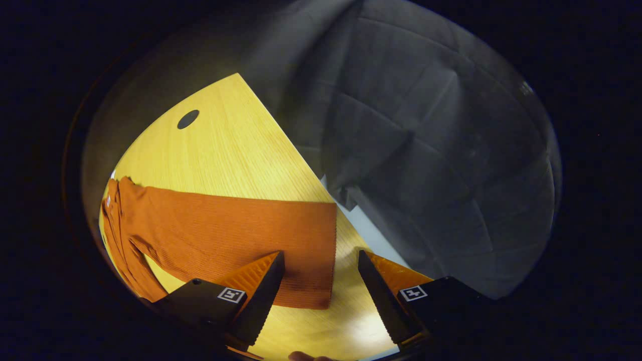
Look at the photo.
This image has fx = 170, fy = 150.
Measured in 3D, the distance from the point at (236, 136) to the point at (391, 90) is 445 mm.
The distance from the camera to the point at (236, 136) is 194 mm.
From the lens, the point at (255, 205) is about 157 mm away.
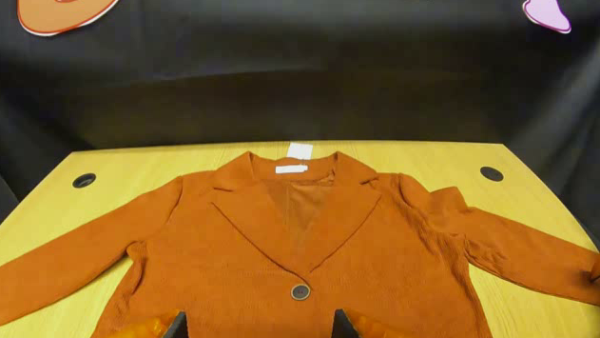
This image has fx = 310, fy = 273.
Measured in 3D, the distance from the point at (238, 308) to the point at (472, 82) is 591 mm.
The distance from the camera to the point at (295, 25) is 444 mm.
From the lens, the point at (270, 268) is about 340 mm away.
